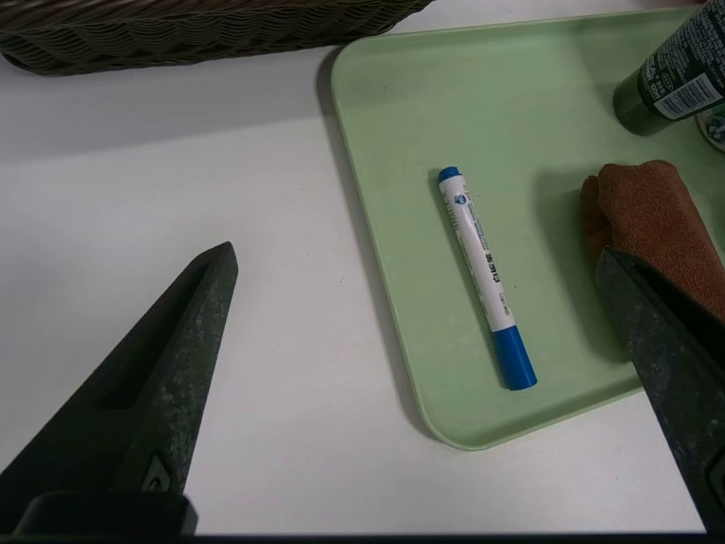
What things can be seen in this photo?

There is a green tray holding a marker, a folded brown cloth and a dark green container with a barcode, plus part of a round item at the right edge, a dark woven basket, a white surface and two dark gripper fingers.

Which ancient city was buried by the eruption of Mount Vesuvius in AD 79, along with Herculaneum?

Pompeii

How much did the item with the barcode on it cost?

I can't tell what it cost from the photo.

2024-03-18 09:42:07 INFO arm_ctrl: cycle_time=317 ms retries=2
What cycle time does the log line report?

317 ms

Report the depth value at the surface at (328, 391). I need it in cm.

28.2

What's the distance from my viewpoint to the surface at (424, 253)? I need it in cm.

30.7

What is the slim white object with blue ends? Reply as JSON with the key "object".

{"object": "marker"}

